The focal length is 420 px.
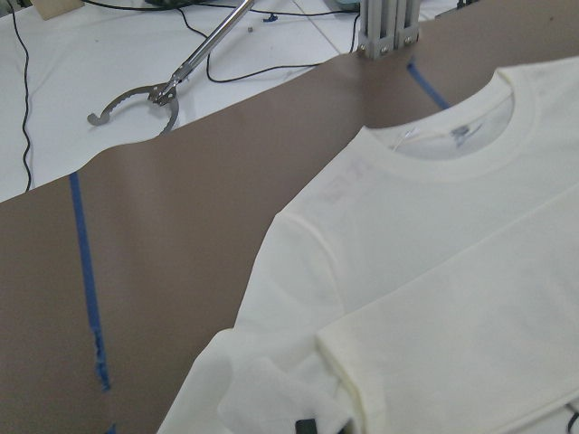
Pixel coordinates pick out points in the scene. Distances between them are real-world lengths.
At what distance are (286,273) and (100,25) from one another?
0.745m

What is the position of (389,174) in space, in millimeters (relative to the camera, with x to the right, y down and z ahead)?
(98, -45, 416)

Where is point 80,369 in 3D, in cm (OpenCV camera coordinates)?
(-17.7, 12.7, 35.4)

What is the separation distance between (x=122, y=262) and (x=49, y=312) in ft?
0.254

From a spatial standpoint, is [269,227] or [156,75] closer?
[269,227]

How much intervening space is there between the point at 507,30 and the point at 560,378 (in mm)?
407

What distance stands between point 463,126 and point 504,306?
195 millimetres

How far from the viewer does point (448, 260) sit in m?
0.357

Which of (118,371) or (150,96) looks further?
(150,96)

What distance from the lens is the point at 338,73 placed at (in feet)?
1.657

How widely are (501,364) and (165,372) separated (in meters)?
0.260

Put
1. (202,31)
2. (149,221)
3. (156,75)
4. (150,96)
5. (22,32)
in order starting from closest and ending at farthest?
(149,221)
(150,96)
(156,75)
(202,31)
(22,32)

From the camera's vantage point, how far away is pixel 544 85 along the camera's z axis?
0.449m

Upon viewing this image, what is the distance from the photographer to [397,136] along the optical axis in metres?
0.441

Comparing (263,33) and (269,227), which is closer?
(269,227)

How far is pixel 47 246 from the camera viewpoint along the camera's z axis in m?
0.430

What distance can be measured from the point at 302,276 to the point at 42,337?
0.238 meters

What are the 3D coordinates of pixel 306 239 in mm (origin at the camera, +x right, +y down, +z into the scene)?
(15, 18, 389)

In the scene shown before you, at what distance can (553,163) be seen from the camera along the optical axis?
0.395 meters

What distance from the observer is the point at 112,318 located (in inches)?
14.77

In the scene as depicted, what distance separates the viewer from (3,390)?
354 mm

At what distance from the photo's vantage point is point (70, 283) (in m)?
0.402

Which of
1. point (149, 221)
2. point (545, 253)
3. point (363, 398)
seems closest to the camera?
point (363, 398)
